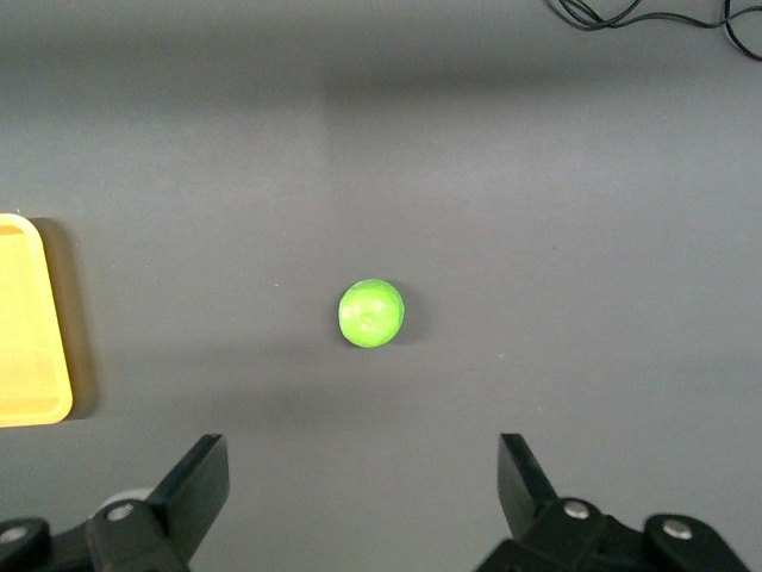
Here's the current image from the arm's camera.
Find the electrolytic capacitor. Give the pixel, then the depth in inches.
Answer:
I don't see an electrolytic capacitor.
Determine whether the apple at (372,315) is narrower than 6 inches.
Answer:
Yes.
